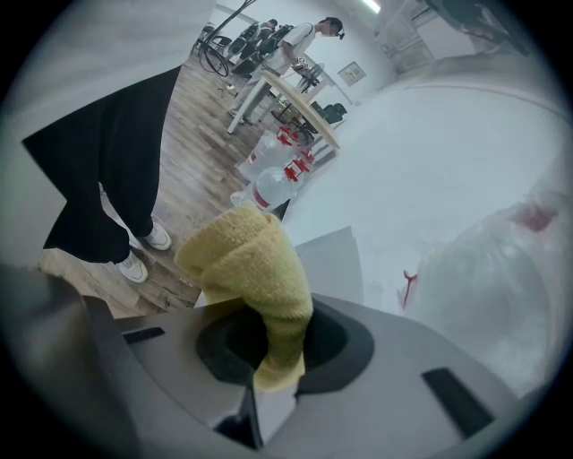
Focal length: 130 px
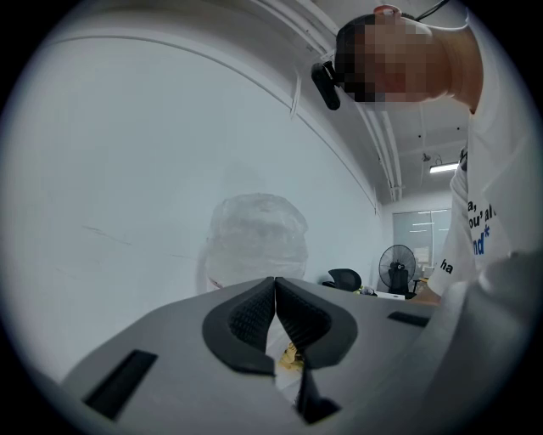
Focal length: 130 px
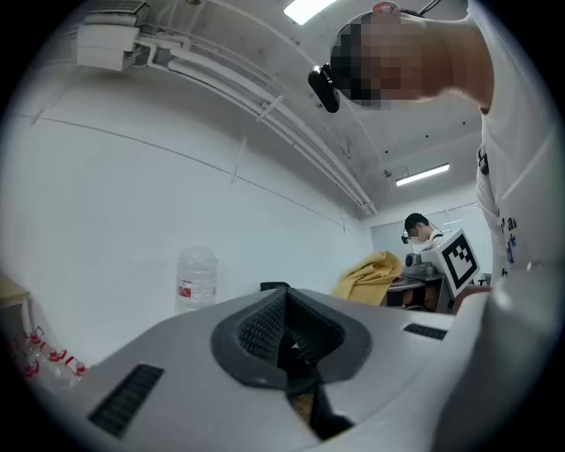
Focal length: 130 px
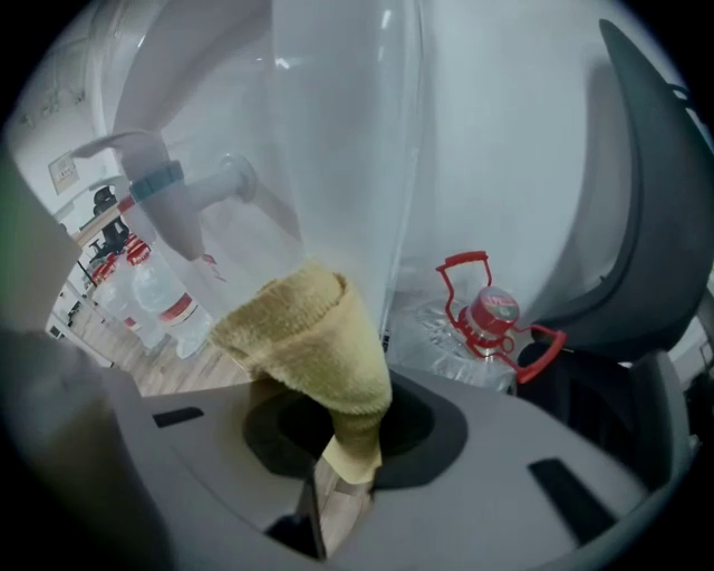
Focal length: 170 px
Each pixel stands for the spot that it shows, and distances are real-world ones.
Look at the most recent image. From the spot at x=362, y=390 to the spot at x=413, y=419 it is 3 centimetres.
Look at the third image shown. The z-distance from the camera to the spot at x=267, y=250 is 133 centimetres.
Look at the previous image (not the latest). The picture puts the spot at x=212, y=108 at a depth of 118 centimetres.
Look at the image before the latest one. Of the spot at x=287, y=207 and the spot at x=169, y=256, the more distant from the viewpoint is the spot at x=287, y=207.
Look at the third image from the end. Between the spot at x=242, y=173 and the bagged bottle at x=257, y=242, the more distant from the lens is the spot at x=242, y=173.
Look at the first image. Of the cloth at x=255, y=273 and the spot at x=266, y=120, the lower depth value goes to the cloth at x=255, y=273.
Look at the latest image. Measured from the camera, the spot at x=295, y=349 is 6 centimetres away.
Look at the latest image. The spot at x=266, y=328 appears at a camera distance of 6 centimetres.
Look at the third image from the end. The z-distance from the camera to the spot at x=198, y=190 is 37 centimetres.
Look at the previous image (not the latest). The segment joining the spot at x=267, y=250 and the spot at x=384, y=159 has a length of 357 centimetres.
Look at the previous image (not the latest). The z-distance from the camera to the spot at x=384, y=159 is 269 centimetres.
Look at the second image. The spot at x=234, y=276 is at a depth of 22 centimetres.
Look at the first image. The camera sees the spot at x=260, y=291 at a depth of 7 centimetres.
